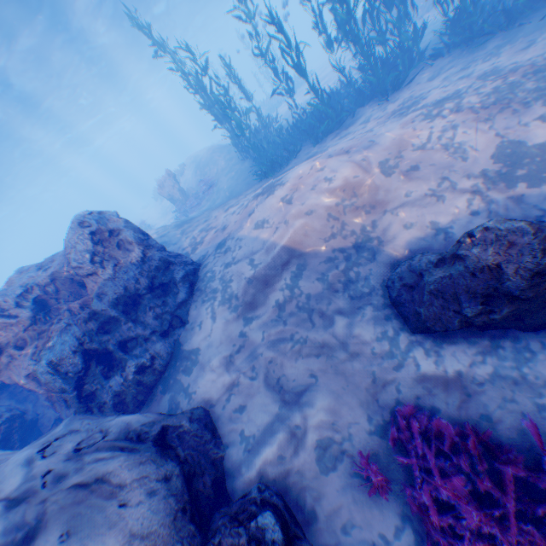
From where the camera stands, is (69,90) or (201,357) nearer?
(201,357)

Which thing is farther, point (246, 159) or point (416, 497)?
point (246, 159)

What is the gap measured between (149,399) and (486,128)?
28.3 feet

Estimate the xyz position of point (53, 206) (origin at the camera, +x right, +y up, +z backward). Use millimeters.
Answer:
(-54065, 16482, -67188)

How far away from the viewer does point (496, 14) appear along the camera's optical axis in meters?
8.81

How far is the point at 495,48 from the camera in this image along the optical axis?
732cm

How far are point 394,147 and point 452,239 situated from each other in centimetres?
259

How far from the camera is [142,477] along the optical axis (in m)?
3.25

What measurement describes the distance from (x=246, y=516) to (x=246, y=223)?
18.8 ft

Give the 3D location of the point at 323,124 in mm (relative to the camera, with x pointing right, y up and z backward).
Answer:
(2057, 6033, -11062)

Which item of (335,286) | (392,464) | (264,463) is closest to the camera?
(392,464)

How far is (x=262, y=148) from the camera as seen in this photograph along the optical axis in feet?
42.2

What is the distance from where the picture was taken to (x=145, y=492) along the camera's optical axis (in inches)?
123

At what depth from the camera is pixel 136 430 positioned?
4035 millimetres

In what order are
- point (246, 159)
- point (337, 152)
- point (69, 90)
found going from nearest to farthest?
point (337, 152) → point (246, 159) → point (69, 90)

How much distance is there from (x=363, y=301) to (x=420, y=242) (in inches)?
59.1

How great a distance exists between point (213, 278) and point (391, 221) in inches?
158

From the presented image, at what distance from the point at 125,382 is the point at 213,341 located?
6.10ft

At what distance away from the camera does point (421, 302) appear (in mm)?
3994

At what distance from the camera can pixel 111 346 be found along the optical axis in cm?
555

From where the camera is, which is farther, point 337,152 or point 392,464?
point 337,152

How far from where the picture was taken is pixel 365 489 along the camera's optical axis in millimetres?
3377

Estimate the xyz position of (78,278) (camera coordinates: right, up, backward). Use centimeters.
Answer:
(-468, -13, -658)
